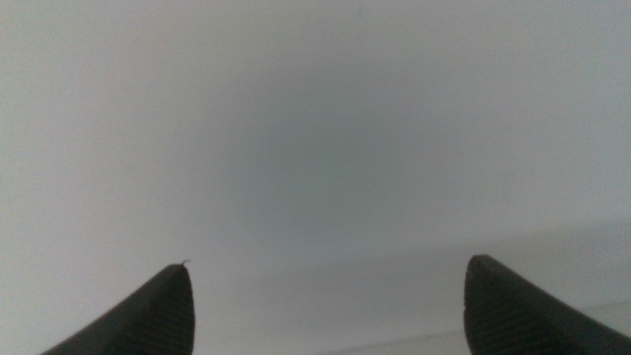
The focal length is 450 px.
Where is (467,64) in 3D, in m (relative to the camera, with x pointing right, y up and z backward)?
(0.159, 0.125, -0.484)

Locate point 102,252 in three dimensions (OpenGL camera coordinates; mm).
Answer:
(-239, -80, -490)

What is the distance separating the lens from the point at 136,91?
434 millimetres

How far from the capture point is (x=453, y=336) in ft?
2.12

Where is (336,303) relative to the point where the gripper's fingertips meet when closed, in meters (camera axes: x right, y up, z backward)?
(0.018, -0.134, -0.468)

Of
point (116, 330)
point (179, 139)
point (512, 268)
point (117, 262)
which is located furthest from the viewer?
point (512, 268)

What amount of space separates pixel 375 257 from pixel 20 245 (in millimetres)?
399

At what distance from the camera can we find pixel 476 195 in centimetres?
55.6

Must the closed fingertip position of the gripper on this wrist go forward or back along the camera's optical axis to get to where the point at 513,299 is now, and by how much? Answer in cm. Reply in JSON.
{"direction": "back", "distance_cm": 2.5}

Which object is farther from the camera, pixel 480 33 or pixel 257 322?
pixel 257 322

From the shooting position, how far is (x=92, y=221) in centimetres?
47.5

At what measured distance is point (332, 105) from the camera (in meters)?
0.48

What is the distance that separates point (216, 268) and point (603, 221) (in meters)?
0.52

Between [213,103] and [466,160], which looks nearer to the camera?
[213,103]

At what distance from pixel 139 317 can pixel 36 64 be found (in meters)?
0.41

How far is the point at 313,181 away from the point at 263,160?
0.204 ft

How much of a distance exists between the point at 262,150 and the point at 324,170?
7.4 centimetres

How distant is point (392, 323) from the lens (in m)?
0.62

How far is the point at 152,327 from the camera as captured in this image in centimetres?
9.1

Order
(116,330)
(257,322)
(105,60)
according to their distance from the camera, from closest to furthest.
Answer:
(116,330) < (105,60) < (257,322)

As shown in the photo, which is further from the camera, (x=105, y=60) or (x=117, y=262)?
(x=117, y=262)

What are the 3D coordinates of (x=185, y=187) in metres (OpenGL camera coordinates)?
(-0.145, -0.009, -0.482)

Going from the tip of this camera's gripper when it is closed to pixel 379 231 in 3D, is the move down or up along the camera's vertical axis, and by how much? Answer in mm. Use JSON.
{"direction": "down", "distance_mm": 35}

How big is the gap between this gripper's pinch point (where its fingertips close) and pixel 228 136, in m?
0.37

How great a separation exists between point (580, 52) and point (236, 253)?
1.482ft

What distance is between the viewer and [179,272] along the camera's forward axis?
0.363 feet

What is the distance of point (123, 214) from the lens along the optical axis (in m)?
0.48
